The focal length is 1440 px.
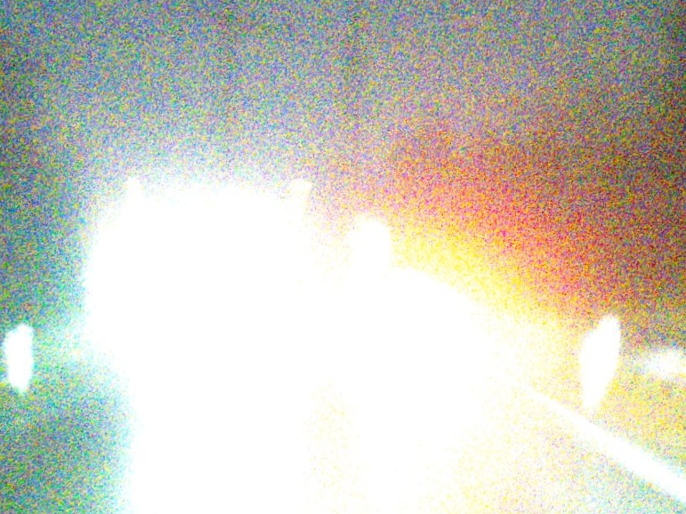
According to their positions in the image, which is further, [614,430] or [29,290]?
[29,290]

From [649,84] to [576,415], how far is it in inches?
600

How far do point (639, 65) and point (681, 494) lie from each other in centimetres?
2240

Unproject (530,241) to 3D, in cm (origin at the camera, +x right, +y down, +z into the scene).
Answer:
(720, -59, 5472)

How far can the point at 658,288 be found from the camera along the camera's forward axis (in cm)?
4130

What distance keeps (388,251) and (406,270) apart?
1.38m

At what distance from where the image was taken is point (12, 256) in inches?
1746

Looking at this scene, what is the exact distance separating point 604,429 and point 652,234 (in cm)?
2486

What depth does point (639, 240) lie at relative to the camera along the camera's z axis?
43892 millimetres

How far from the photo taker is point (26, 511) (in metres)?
11.0

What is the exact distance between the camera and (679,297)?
130ft

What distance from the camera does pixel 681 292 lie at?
39.7m

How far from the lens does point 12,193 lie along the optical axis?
54765 mm

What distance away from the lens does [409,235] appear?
3083 inches

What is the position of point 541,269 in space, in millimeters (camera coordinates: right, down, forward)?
(7636, 461, 54943)

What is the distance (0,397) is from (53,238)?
31.5m

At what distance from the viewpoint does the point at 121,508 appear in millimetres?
10915

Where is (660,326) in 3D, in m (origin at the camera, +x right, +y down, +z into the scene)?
(8.87, 1.85, 39.54)

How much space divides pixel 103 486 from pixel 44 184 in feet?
151
